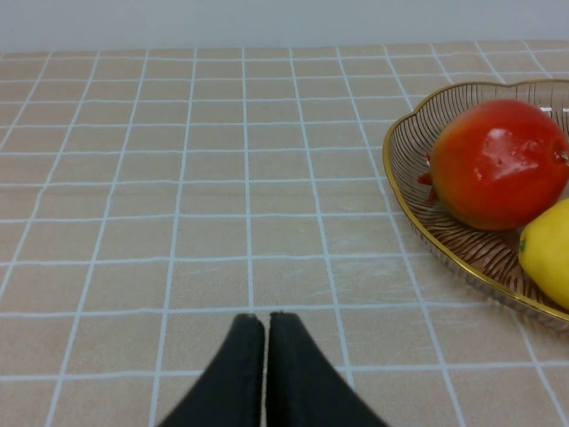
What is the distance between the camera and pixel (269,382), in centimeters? 10.3 centimeters.
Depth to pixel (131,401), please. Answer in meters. 0.250 meters.
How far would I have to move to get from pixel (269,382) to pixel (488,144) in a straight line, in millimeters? 249 millimeters.
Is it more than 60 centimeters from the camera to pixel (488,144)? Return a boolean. False
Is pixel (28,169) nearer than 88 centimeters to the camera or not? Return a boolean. True
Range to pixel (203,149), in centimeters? 41.2 centimeters.
